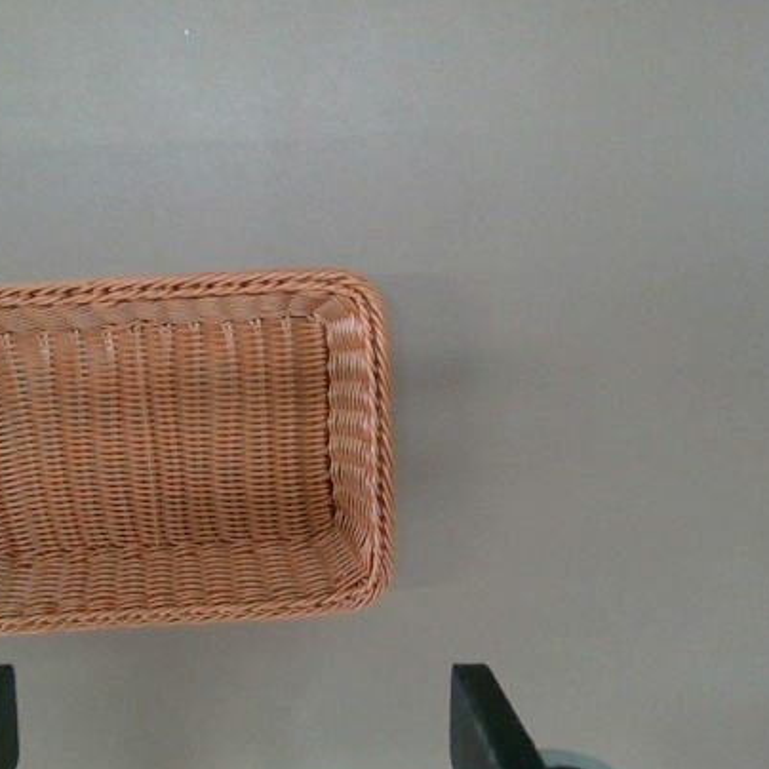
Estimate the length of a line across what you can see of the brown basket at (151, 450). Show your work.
Physical size ~ 24.2 cm
Opposite edges: (116, 278), (134, 624)
Size in the image = sqrt((134 - 116)**2 + (624 - 278)**2) = 346 px
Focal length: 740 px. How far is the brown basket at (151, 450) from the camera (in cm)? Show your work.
Depth = focal length * physical size / size in the image = 740 * 24.2 / 346 = 51.8 cm
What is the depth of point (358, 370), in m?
0.507
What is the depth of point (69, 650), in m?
0.592
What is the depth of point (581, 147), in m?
0.515
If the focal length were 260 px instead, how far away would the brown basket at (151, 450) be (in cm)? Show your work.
Depth = focal length * physical size / size in the image = 260 * 24.2 / 346 = 18.2 cm
